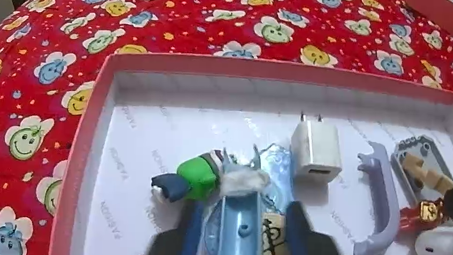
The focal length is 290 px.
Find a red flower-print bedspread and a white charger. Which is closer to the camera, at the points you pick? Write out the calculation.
Red flower-print bedspread: pixel (243, 6), depth ≈ 29.1 cm
White charger: pixel (315, 150), depth ≈ 15.7 cm
Comparison: 15.7 < 29.1
Closer: white charger
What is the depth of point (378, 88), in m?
0.196
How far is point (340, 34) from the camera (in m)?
0.290
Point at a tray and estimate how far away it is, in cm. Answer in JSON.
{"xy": [156, 112], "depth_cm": 18.7}
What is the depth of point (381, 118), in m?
0.209
